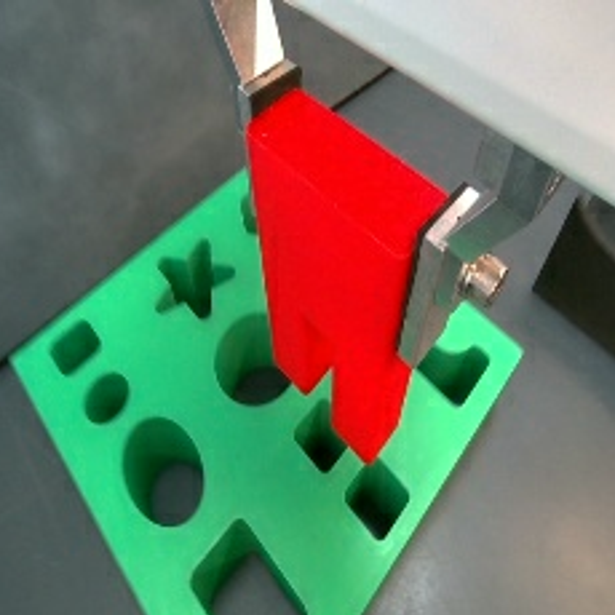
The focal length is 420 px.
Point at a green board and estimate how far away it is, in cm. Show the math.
Location: (167, 362)
Opposite edges: (53, 324), (405, 543)
Apparent size = √((405 − 53)² + (543 − 324)²) = 415 px
Physical size ≈ 23.9 cm
Distance = focal length × physical size / apparent size = 420 × 23.9 / 415 = 24.2 cm
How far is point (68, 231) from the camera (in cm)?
33.0
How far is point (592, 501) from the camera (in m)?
0.267
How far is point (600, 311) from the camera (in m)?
0.307
